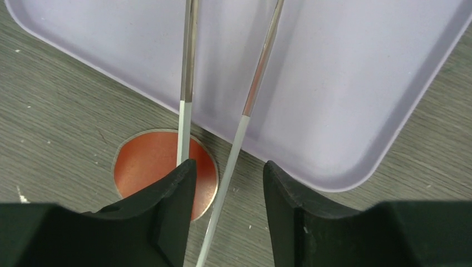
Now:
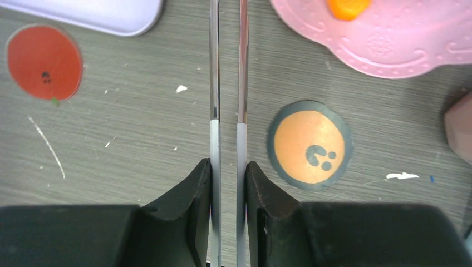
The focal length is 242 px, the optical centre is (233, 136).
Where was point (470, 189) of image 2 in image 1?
out of view
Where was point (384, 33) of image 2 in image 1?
out of view
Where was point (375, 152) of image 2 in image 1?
out of view
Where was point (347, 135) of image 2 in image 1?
out of view
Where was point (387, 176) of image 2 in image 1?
out of view
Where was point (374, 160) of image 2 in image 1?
out of view
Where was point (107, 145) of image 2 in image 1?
out of view
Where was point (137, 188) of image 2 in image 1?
out of view
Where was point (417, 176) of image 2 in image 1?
out of view
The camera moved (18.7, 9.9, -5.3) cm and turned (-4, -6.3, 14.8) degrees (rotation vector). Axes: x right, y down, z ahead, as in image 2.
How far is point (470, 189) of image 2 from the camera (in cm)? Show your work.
Match in image 1: out of view, so can't triangulate
Estimated depth ≈ 22.7 cm
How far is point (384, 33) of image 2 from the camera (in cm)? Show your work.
Match in image 1: out of view, so can't triangulate
Estimated depth ≈ 20.4 cm
